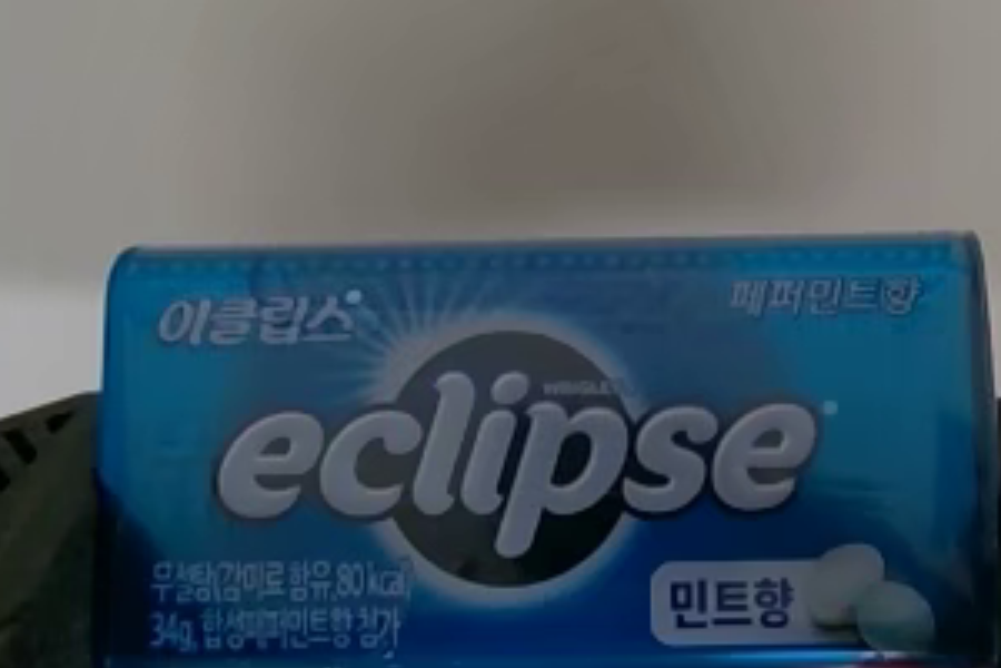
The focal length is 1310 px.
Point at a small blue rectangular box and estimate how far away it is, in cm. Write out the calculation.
Pixel: (602, 459)
Edge pixels: (99, 469), (996, 456)
Size in the image = √((996 - 99)² + (469 - 456)²) = 897 px
Physical size ≈ 7.3 cm
Depth = focal length · physical size / size in the image = 1310 · 7.3 / 897 = 10.7 cm
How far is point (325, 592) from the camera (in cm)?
10.3
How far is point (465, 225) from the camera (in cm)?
16.2
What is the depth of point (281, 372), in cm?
10.6
